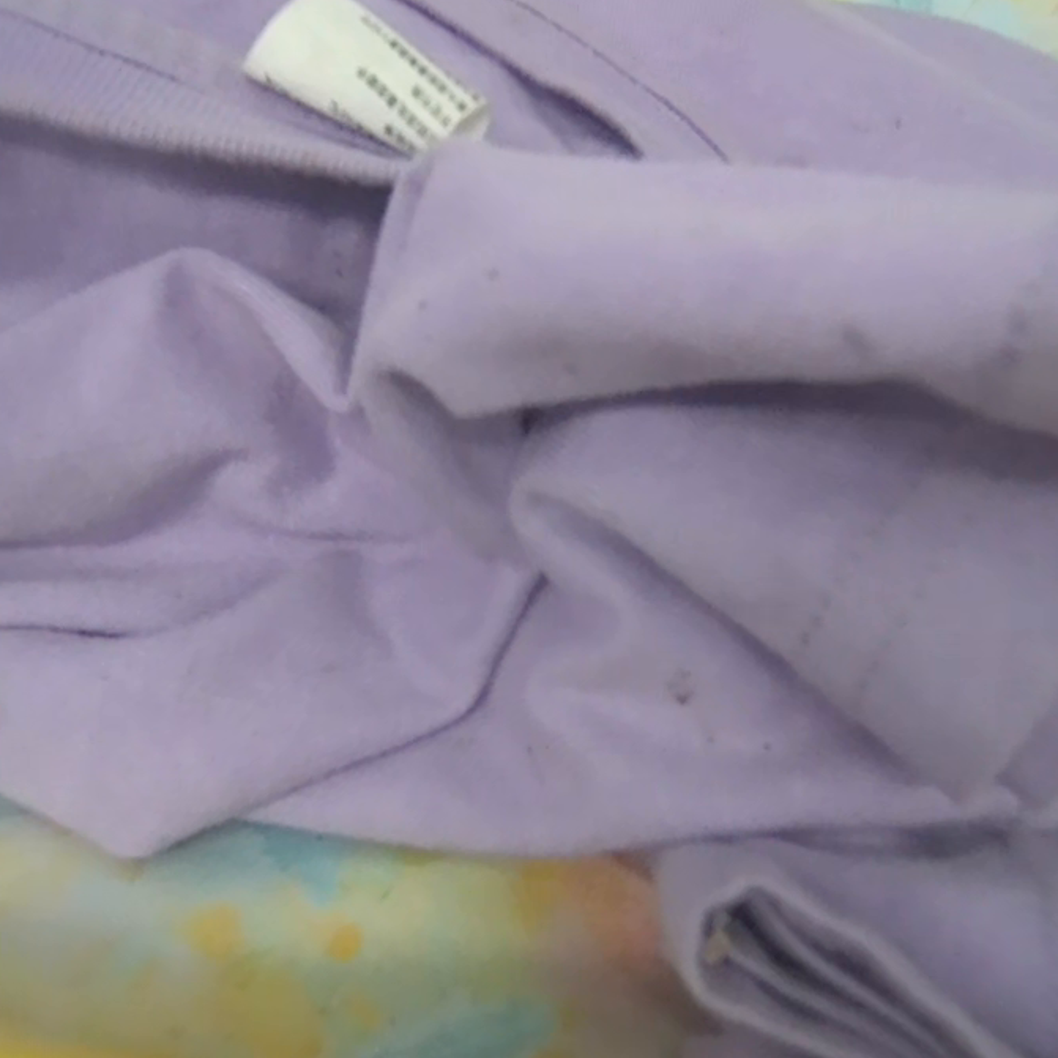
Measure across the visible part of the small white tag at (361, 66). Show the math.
Actual span ≈ 2.8 cm
Endpoints: (269, 20), (482, 127)
Apparent span = sqrt((482 - 269)^2 + (127 - 20)^2) = 238 px
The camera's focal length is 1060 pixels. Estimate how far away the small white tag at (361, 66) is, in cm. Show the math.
Distance from the camera = focal length * actual span / apparent span = 1060 * 2.8 / 238 = 12.5 cm
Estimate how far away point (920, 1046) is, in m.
0.093
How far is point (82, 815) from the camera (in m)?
0.130
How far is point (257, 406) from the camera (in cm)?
13.1
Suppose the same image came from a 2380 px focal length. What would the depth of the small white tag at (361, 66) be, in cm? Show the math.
Distance from the camera = focal length * actual span / apparent span = 2380 * 2.8 / 238 = 28.0 cm
